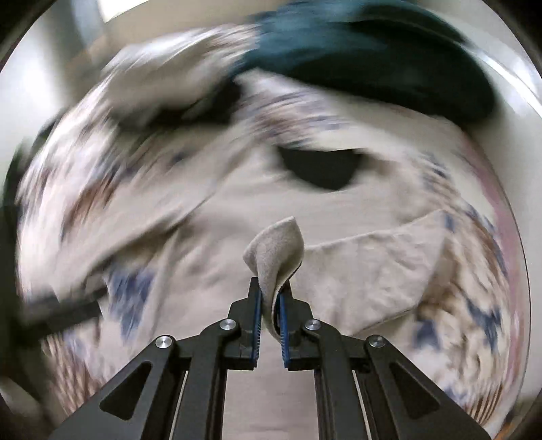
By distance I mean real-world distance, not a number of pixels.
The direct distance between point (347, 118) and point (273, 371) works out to 48.3 cm.
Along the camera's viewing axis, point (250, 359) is 6.3 cm out.
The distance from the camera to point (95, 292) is 21.4 cm.
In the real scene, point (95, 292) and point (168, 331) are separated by 14.0 cm, point to point.
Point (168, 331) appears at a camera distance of 20.0 cm.
